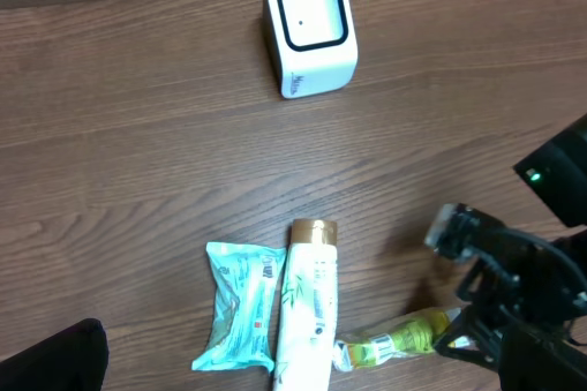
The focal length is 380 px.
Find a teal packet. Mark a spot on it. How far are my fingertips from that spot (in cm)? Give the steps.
Where the fingertips would meet: at (293, 341), depth: about 9.5 cm
Teal packet: at (245, 264), depth: about 38.1 cm
Ahead = object depth - fingertip depth = 38.1 - 9.5 = 28.6 cm
Right of the fingertips: about -5.2 cm
Down from the fingertips: about 2.3 cm
Total distance = sqrt(ahead^2 + right^2 + down^2) = sqrt(28.6^2 + (-5.2)^2 + 2.3^2) = 29.2 cm
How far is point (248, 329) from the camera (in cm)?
36.4
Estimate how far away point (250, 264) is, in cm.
38.1
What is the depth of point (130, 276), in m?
0.390
